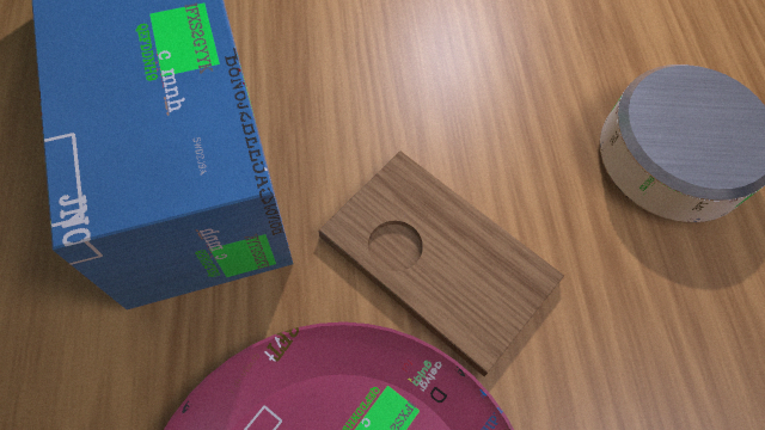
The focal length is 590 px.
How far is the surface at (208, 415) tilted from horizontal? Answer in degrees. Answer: roughly 30 deg
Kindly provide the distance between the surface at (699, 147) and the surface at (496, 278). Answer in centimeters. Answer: roughly 12.4 centimetres
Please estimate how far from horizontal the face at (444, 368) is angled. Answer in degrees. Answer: roughly 36 deg
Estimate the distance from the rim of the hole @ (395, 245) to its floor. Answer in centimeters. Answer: roughly 0.5 centimetres
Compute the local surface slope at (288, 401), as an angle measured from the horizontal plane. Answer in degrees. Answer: roughly 0 deg
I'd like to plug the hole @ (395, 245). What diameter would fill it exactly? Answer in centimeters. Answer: roughly 2.8 centimetres
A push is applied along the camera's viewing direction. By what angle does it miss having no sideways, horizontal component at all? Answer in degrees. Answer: roughly 26 deg
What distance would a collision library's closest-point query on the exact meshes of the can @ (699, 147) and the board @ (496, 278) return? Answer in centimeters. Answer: roughly 6.3 centimetres
